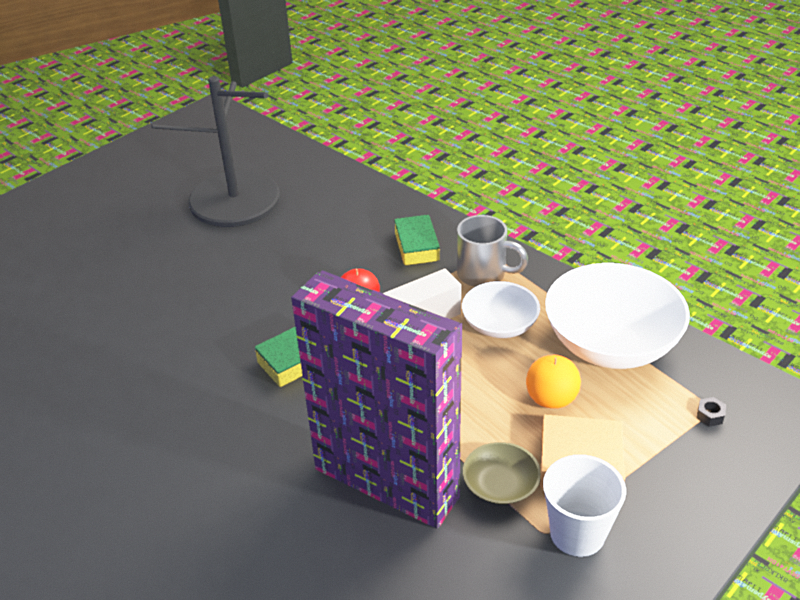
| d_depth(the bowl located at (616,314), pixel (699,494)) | 0.2m |
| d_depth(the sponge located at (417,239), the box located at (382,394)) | 0.5m |
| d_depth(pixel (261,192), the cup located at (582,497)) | 0.5m |
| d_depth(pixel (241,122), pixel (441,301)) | 0.5m |
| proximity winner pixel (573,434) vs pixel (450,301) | pixel (573,434) |
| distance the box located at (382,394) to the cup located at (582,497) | 0.3m |
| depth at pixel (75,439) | 1.2m |
